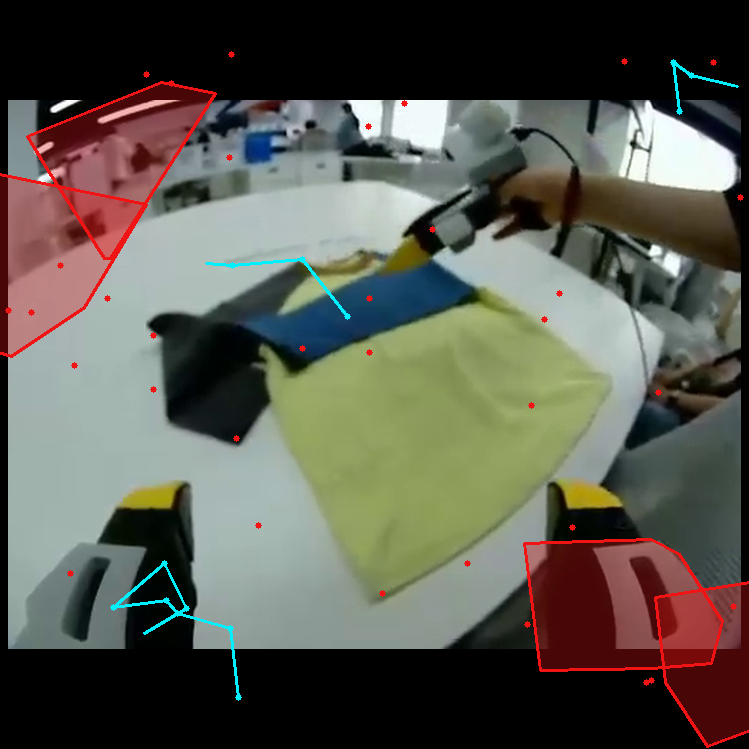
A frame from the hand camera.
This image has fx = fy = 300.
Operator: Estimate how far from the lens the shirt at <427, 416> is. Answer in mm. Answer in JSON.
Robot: {"estimate_mm": 264}
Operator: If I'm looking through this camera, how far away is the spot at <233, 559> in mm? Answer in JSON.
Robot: {"estimate_mm": 161}
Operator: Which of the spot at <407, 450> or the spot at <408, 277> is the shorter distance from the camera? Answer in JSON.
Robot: {"estimate": "spot at <407, 450>"}
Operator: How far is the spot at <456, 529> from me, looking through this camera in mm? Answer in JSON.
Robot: {"estimate_mm": 192}
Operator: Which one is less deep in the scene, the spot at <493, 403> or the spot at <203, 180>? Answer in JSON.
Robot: {"estimate": "spot at <493, 403>"}
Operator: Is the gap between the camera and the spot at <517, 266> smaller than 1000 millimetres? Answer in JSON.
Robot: {"estimate": true}
